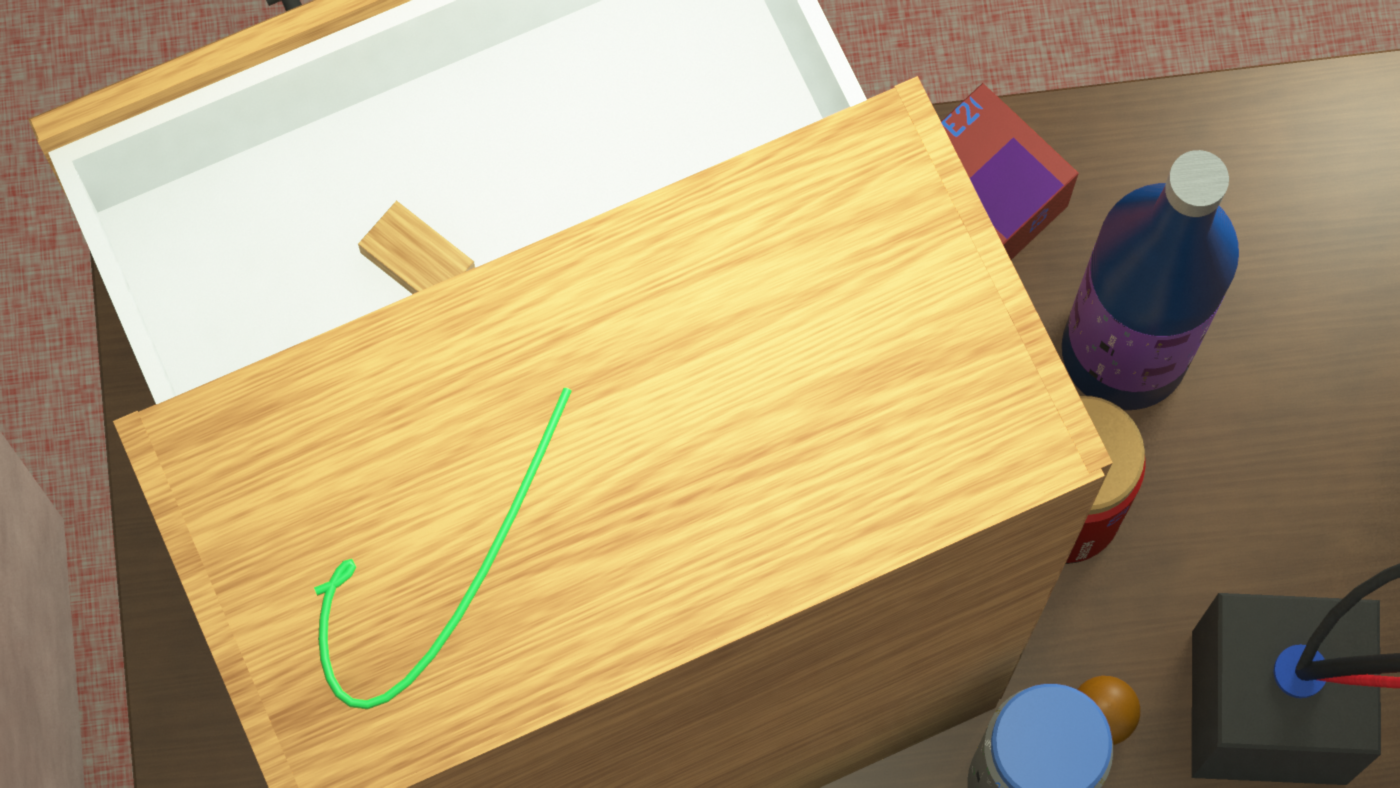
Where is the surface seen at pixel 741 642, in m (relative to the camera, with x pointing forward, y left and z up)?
(1.459, -0.018, -0.105)

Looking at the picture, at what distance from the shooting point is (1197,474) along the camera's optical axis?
2.02 metres

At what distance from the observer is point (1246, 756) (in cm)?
189.3

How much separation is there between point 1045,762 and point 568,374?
1.538ft

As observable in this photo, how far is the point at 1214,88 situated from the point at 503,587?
2.586 feet

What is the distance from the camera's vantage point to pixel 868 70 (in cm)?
289.9

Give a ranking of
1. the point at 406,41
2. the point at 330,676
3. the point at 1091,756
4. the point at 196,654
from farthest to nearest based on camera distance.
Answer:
1. the point at 196,654
2. the point at 1091,756
3. the point at 406,41
4. the point at 330,676

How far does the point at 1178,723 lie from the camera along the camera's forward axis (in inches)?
77.83

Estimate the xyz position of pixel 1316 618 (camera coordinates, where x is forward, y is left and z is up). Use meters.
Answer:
(1.887, -0.337, -0.123)

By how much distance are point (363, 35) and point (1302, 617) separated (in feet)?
2.13

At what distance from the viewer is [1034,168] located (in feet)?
6.58

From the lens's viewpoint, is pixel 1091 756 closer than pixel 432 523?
No

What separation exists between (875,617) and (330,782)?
0.26 meters

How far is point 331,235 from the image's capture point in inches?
63.10

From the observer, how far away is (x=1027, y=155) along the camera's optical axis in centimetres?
200.6

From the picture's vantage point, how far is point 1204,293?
6.038ft

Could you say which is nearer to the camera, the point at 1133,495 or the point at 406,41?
the point at 406,41
